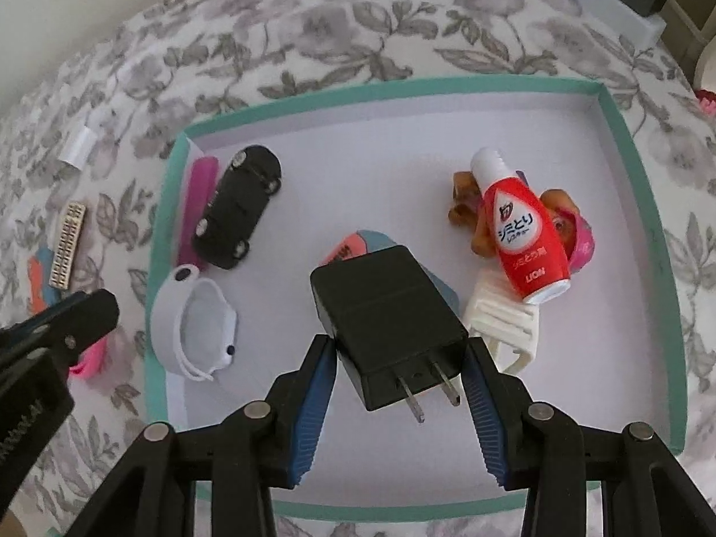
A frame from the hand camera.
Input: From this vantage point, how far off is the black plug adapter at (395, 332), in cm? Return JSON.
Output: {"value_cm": 10.9}
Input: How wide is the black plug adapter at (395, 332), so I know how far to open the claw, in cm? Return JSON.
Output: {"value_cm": 3.9}
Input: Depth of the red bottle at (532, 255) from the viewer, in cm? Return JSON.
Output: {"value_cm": 13.2}
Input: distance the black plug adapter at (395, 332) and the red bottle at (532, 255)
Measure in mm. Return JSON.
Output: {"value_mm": 64}
